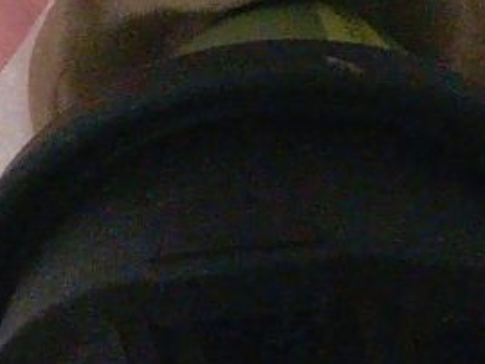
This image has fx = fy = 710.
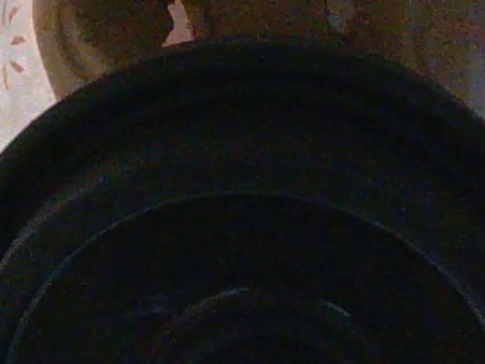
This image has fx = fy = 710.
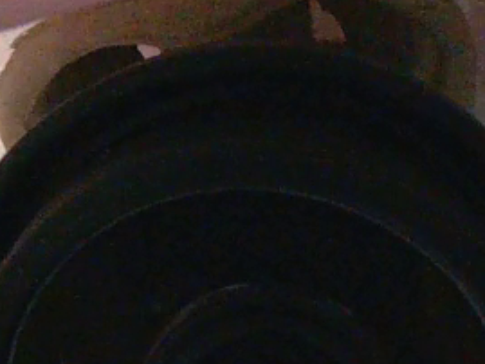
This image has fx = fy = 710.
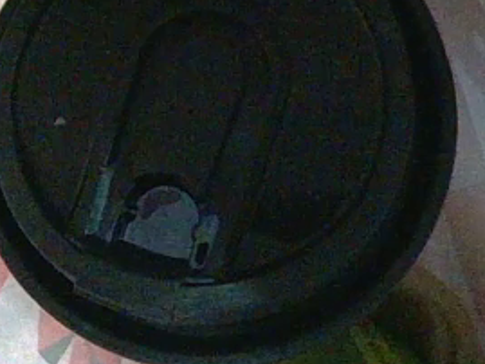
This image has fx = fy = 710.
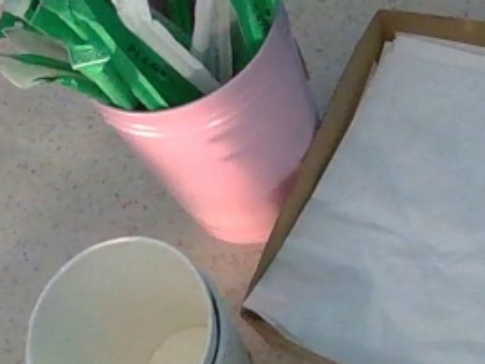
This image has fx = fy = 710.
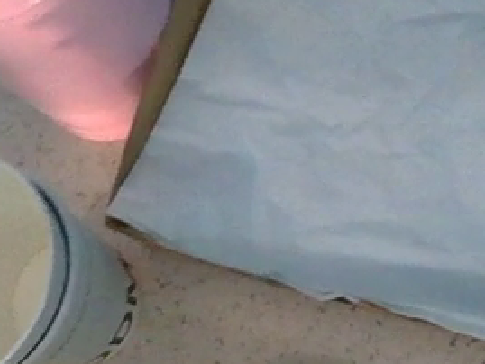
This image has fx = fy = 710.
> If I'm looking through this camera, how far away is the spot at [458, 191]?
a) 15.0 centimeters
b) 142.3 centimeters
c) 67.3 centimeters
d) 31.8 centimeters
d) 31.8 centimeters
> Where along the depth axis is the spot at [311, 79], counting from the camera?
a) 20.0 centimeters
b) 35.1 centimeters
b) 35.1 centimeters
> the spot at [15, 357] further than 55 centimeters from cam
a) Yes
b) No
b) No
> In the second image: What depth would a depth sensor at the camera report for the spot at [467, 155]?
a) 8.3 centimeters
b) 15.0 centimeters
a) 8.3 centimeters
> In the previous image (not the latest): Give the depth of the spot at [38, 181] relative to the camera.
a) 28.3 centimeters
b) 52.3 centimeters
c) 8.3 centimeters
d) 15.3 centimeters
b) 52.3 centimeters
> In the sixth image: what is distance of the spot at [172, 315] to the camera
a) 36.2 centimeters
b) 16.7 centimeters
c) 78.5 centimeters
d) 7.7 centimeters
a) 36.2 centimeters
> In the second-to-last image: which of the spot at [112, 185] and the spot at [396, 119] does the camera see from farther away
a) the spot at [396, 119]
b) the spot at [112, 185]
b) the spot at [112, 185]
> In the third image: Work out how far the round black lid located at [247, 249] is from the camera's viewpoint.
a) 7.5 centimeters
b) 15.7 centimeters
a) 7.5 centimeters
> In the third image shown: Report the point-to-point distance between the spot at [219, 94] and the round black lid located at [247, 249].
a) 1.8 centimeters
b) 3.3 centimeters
a) 1.8 centimeters
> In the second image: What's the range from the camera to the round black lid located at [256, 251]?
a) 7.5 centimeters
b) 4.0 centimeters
a) 7.5 centimeters
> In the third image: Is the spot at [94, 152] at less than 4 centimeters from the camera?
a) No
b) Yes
a) No
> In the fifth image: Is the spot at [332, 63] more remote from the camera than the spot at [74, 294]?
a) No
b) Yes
b) Yes
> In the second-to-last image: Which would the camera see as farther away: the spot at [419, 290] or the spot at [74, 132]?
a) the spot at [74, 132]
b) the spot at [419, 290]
a) the spot at [74, 132]
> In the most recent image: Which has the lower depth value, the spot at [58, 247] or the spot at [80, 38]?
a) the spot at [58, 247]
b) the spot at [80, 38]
a) the spot at [58, 247]
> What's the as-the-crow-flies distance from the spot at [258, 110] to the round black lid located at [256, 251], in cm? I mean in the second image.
1.6 centimeters
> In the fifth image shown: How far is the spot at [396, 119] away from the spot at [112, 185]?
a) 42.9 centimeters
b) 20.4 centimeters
b) 20.4 centimeters
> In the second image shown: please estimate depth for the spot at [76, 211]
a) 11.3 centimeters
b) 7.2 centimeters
b) 7.2 centimeters
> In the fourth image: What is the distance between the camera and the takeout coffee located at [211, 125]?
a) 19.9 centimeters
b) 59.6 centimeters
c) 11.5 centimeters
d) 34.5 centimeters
c) 11.5 centimeters
